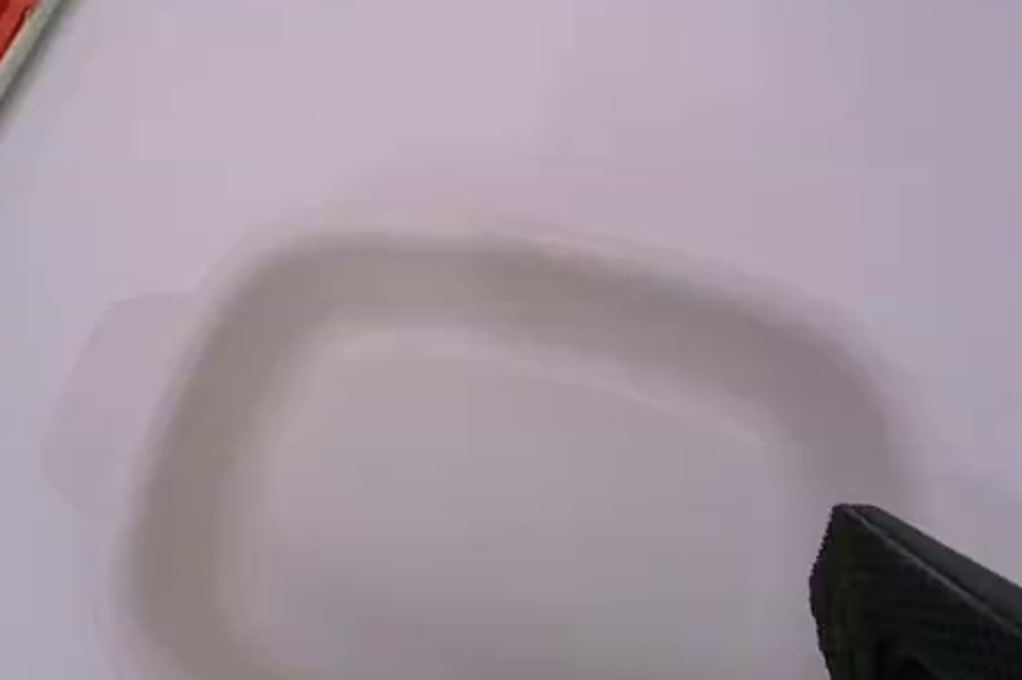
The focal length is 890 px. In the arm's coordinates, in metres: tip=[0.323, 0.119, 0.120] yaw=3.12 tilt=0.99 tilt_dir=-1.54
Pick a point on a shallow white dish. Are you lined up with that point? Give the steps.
Shallow white dish: at (527, 265)
Where the gripper would land if it went straight down: (454, 678)
Gap right in the image ≈ 0.026 m
Gap up in the image ≈ 0.103 m
Image right, in the arm's axes = (cos(yaw), sin(yaw)) = (cos(3.12), sin(3.12)) = (-1.000, 0.022)
Image up, in the arm's axes = (-sin(yaw), cos(yaw)) = (-0.022, -1.000)
Move = gap right * image right + gap up * image up = 0.026 * (-1.000, 0.022) + 0.103 * (-0.022, -1.000) = (-0.028, -0.102) m
Goal = tip + move = (0.323, 0.119) + (-0.028, -0.102) = (0.295, 0.017) m
Length of the move = sqrt((-0.028)^2 + (-0.102)^2) = 0.106 m
Lined up (within 0.02 m)? 0.106 >= 0.02, so no
